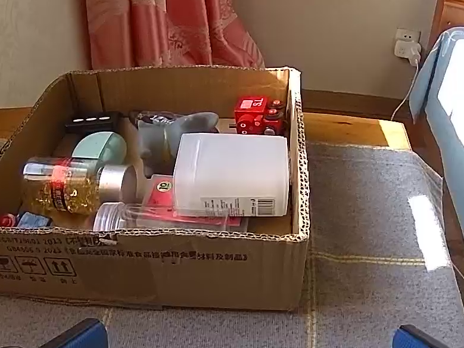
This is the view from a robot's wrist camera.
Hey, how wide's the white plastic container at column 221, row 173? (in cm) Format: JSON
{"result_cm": 8.3}
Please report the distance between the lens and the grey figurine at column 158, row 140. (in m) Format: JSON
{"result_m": 0.377}
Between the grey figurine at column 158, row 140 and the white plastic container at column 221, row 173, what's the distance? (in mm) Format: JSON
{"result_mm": 91}
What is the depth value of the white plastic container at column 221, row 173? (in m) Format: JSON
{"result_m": 0.318}
